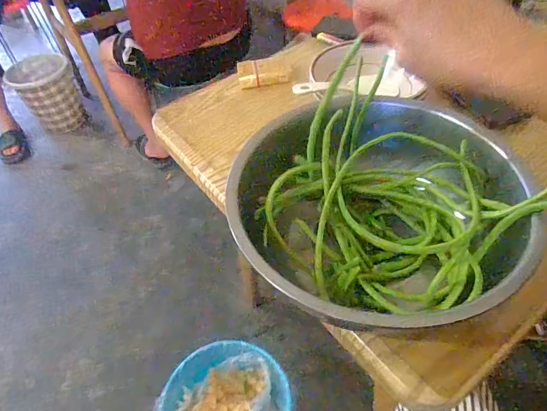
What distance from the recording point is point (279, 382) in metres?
0.787

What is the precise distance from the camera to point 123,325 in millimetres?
1258

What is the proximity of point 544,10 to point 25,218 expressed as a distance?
1821mm

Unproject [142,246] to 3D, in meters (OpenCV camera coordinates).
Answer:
(-0.465, 0.146, 1.396)

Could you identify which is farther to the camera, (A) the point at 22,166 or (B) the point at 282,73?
(A) the point at 22,166

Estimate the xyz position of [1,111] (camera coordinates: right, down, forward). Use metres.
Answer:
(-1.187, -0.410, 1.711)

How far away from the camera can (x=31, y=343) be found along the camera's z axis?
1279 mm

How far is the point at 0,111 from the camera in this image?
1709mm

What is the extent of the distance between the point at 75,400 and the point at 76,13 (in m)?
1.303

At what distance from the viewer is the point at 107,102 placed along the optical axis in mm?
1600

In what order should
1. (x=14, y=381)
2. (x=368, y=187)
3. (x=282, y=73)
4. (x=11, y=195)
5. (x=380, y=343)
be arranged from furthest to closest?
(x=11, y=195) → (x=14, y=381) → (x=282, y=73) → (x=368, y=187) → (x=380, y=343)

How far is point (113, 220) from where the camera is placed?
1571 millimetres

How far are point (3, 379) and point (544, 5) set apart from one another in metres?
1.684

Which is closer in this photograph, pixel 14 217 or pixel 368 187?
pixel 368 187

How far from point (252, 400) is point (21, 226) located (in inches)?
51.33

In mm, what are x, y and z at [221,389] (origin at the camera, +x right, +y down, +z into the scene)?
(-108, 378, 809)

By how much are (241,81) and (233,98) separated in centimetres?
3.1

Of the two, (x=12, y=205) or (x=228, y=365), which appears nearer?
(x=228, y=365)

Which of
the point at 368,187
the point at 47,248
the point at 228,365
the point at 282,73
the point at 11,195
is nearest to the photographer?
the point at 368,187

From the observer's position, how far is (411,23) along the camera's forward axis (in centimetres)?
28.6

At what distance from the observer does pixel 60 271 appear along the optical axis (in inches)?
56.19

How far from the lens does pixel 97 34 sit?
4.821 ft

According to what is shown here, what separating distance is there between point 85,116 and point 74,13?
489 mm
